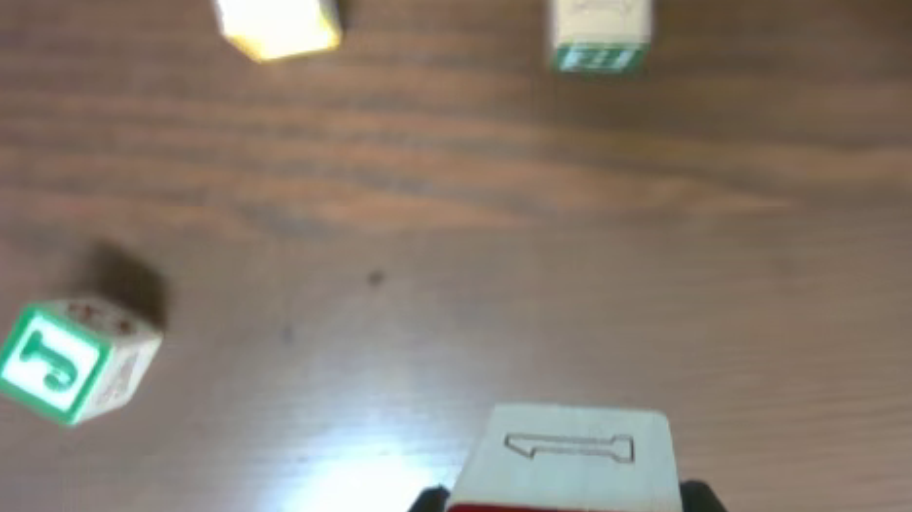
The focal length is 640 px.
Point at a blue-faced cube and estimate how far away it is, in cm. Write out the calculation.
Position in the image: (616, 51)
Edge pixels: (550, 15), (651, 15)
Apparent span = 651 - 550 = 101 px
Actual span: about 3.3 cm
Depth = focal length * actual span / apparent span = 640 * 3.3 / 101 = 20.9 cm
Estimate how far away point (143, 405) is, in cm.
22.9
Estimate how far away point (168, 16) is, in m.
0.220
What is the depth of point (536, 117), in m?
0.231
